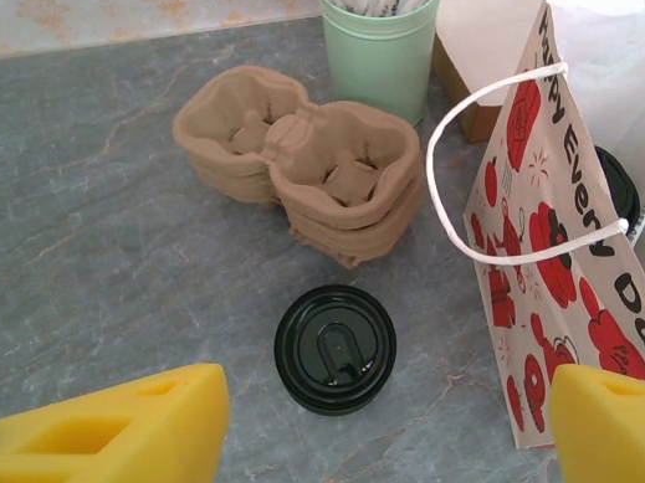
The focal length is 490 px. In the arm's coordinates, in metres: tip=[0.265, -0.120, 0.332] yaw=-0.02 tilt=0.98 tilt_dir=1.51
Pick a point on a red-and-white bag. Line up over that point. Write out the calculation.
Red-and-white bag: pixel (552, 268)
Where the gripper would land: (371, 462)
Error right in the image ≈ 0.093 m
Error up in the image ≈ 0.083 m
Image right, in the arm's axes = (cos(yaw), sin(yaw)) = (cos(-0.02), sin(-0.02)) = (1.000, -0.020)
Image up, in the arm's axes = (-sin(yaw), cos(yaw)) = (0.020, 1.000)
Move = error right × image right + error up × image up = 0.093 × (1.000, -0.020) + 0.083 × (0.020, 1.000) = (0.095, 0.081) m
Goal = tip + move = (0.265, -0.120) + (0.095, 0.081) = (0.360, -0.039) m
Length of the move = √(0.095² + 0.081²) = 0.125 m
Lined up already (within 0.02 m)? 0.125 ≥ 0.02, so no
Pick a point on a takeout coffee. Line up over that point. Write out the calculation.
Takeout coffee: pixel (336, 348)
Where the gripper would land: (371, 462)
Error right in the image ≈ -0.027 m
Error up in the image ≈ 0.076 m
Image right, in the arm's axes = (cos(yaw), sin(yaw)) = (cos(-0.02), sin(-0.02)) = (1.000, -0.020)
Image up, in the arm's axes = (-sin(yaw), cos(yaw)) = (0.020, 1.000)
Move = error right × image right + error up × image up = -0.027 × (1.000, -0.020) + 0.076 × (0.020, 1.000) = (-0.025, 0.077) m
Goal = tip + move = (0.265, -0.120) + (-0.025, 0.077) = (0.240, -0.043) m
Length of the move = √((-0.025)² + 0.077²) = 0.081 m
Lined up already (within 0.02 m)? 0.081 ≥ 0.02, so no
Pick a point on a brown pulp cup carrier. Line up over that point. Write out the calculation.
Brown pulp cup carrier: pixel (301, 157)
Where the gripper would land: (371, 462)
Error right in the image ≈ -0.057 m
Error up in the image ≈ 0.216 m
Image right, in the arm's axes = (cos(yaw), sin(yaw)) = (cos(-0.02), sin(-0.02)) = (1.000, -0.020)
Image up, in the arm's axes = (-sin(yaw), cos(yaw)) = (0.020, 1.000)
Move = error right × image right + error up × image up = -0.057 × (1.000, -0.020) + 0.216 × (0.020, 1.000) = (-0.053, 0.217) m
Goal = tip + move = (0.265, -0.120) + (-0.053, 0.217) = (0.212, 0.097) m
Length of the move = √((-0.053)² + 0.217²) = 0.223 m
Lined up already (within 0.02 m)? 0.223 ≥ 0.02, so no
